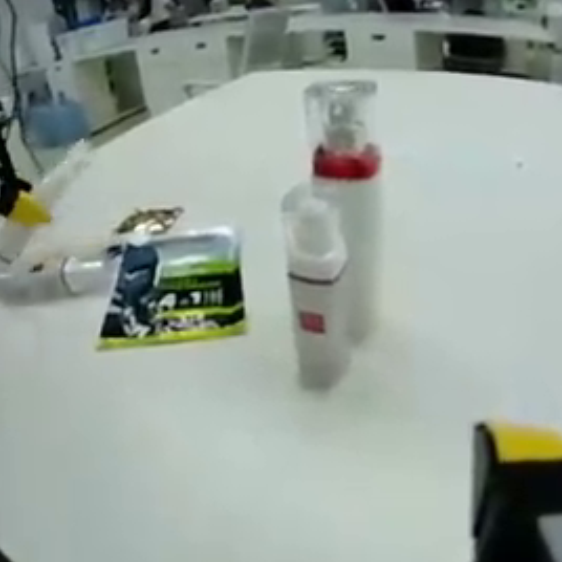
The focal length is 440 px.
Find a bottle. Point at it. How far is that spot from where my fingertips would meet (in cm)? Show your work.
Where the fingertips would meet: at (267, 415), depth ≈ 12.8 cm
Bottle: at (315, 250), depth ≈ 21.7 cm
Forward = object depth − fingertip depth = 21.7 − 12.8 = 8.9 cm
Right of the fingertips ≈ 3.1 cm
Down from the fingertips ≈ -4.8 cm
Distance = √(forward² + right² + down²) = √(8.9² + 3.1² + (-4.8)²) = 10.6 cm
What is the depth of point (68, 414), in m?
0.267
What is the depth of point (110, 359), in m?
0.309
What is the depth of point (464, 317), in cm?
28.1
